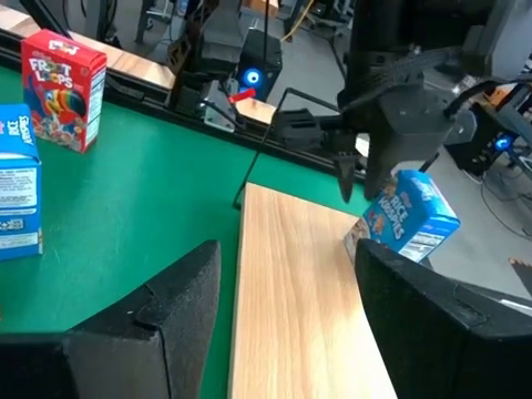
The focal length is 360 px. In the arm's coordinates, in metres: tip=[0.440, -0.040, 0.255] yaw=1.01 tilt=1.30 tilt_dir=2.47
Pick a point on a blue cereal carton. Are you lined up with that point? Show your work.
Blue cereal carton: pixel (410, 216)
Going straight down, the gripper lands: below the image
Gap right in the image ≈ 0.183 m
Gap up in the image ≈ 0.198 m
Image right, in the arm's axes = (cos(yaw), sin(yaw)) = (cos(1.01), sin(1.01)) = (0.532, 0.847)
Image up, in the arm's axes = (-sin(yaw), cos(yaw)) = (-0.847, 0.532)
Move = gap right × image right + gap up × image up = 0.183 × (0.532, 0.847) + 0.198 × (-0.847, 0.532) = (-0.070, 0.260) m
Goal = tip + move = (0.440, -0.040) + (-0.070, 0.260) = (0.370, 0.220) m
Distance to move = √((-0.070)² + 0.260²) = 0.269 m
Lined up (within 0.02 m)? 0.269 ≥ 0.02, so no
